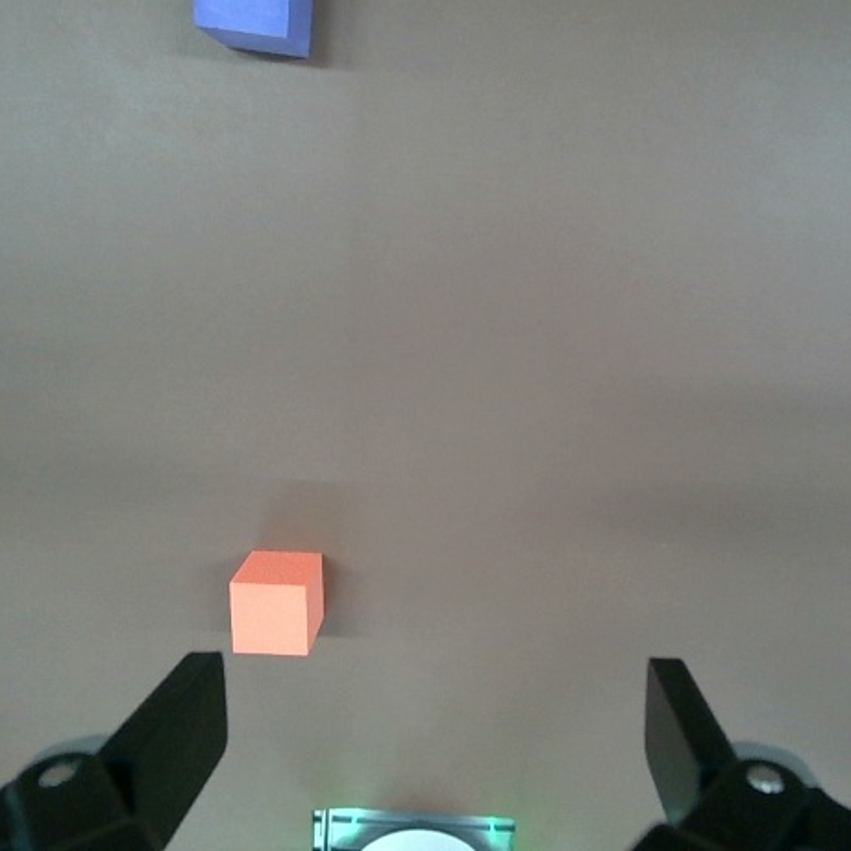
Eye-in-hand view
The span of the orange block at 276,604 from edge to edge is 7.5 centimetres.
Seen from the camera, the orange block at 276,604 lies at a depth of 56.0 centimetres.
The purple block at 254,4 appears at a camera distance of 44.8 centimetres.
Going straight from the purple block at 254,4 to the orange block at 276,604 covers 42.3 centimetres.
